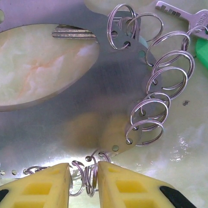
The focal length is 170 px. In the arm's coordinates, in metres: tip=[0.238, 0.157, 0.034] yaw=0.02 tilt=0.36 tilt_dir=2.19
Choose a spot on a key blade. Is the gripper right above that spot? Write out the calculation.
Key blade: pixel (70, 32)
Spot straight below the gripper: (90, 153)
Gap right in the picture ≈ -0.010 m
Gap up in the picture ≈ 0.078 m
Picture right, in the arm's axes = (cos(yaw), sin(yaw)) = (cos(0.02), sin(0.02)) = (1.000, 0.020)
Picture up, in the arm's axes = (-sin(yaw), cos(yaw)) = (-0.020, 1.000)
Move = gap right × picture right + gap up × picture up = -0.010 × (1.000, 0.020) + 0.078 × (-0.020, 1.000) = (-0.012, 0.078) m
Goal = tip + move = (0.238, 0.157) + (-0.012, 0.078) = (0.226, 0.235) m
Length of the move = √((-0.012)² + 0.078²) = 0.079 m
Lined up (within 0.02 m)? 0.079 ≥ 0.02, so no
